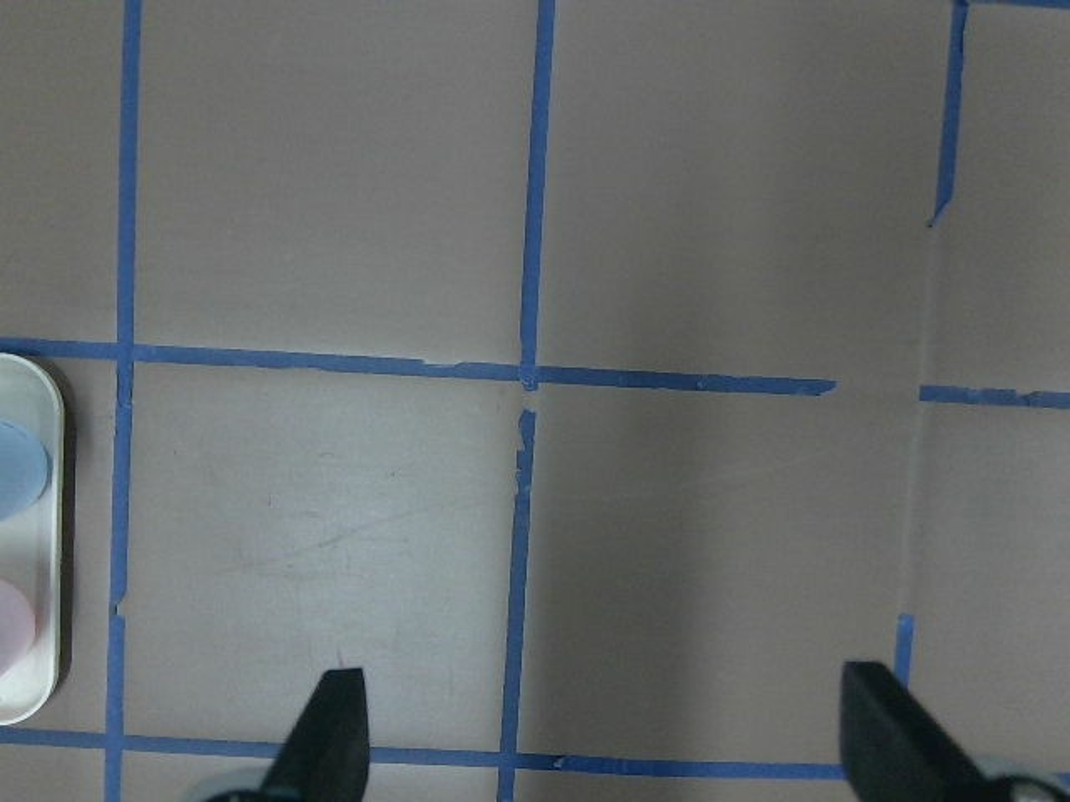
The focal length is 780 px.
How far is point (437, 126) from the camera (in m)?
0.457
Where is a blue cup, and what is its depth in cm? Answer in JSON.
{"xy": [24, 458], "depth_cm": 44.2}
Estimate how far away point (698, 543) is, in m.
0.475
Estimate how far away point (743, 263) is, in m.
0.466
